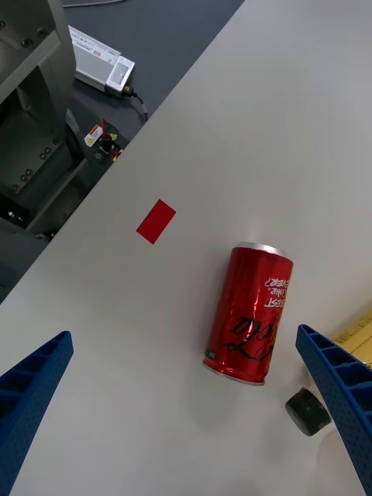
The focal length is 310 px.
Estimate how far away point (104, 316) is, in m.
0.250
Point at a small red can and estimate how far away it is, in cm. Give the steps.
Location: (243, 335)
Edges: (232, 377), (267, 245)
Apparent size = √((267 − 232)² + (377 − 245)²) = 137 px
Actual size ≈ 10.2 cm
Distance from the camera = focal length × actual size / apparent size = 310 × 10.2 / 137 = 23.1 cm
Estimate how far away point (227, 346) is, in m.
0.228
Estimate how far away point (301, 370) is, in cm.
29.4
